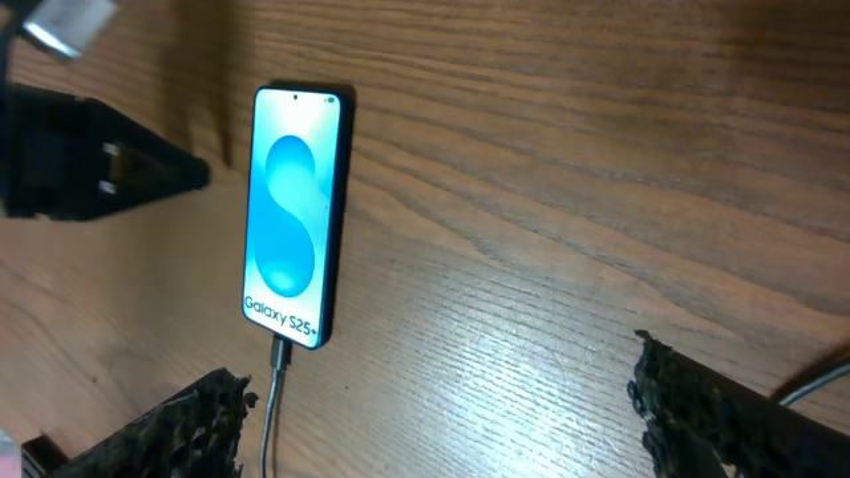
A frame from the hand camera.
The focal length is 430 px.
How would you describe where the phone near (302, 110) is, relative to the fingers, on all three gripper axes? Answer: left by 0.071 m, up by 0.034 m and forward by 0.188 m
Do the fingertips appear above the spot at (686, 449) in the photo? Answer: yes
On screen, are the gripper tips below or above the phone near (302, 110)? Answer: below
